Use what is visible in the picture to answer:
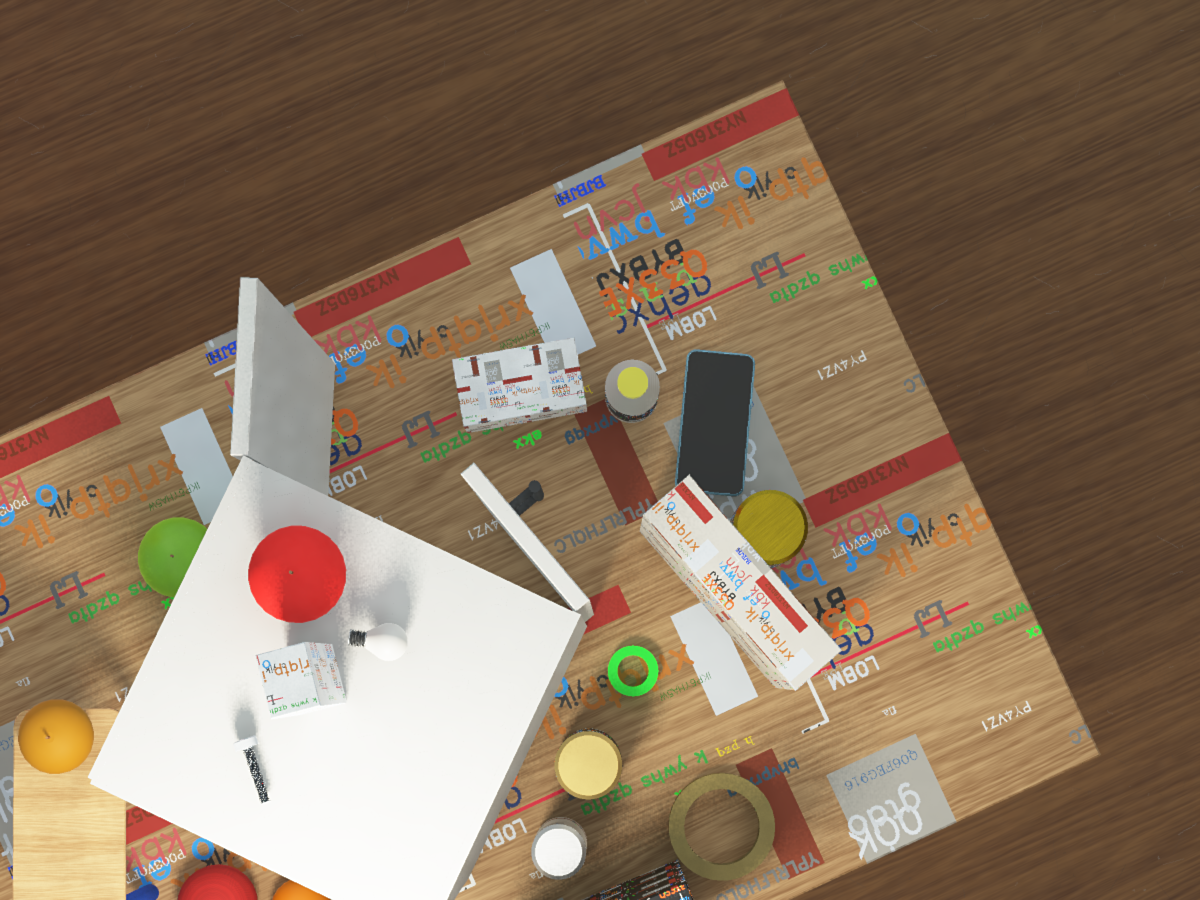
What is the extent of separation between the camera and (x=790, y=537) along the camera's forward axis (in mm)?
2639

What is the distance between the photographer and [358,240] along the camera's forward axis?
355.0 centimetres

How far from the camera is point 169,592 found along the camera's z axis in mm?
2691

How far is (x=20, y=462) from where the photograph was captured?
2.758 m

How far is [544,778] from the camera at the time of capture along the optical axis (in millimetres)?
2730

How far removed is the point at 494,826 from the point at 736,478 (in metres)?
0.431

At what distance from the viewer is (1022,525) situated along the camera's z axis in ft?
11.538

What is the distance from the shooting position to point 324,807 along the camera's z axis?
2119 millimetres

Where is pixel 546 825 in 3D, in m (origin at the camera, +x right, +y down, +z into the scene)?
(-0.052, 0.368, 2.631)

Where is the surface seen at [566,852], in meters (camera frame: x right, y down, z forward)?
(-0.032, 0.388, 2.591)

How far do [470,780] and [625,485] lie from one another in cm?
68.4

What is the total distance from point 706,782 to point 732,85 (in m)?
1.189

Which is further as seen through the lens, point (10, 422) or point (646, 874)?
point (10, 422)

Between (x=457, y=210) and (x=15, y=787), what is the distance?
1.257 m

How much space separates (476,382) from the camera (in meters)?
2.688

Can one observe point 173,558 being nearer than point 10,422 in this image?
Yes

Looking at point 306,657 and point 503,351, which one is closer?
point 306,657

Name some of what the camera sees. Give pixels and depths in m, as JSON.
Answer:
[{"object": "box", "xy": [519, 385], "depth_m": 2.687}]
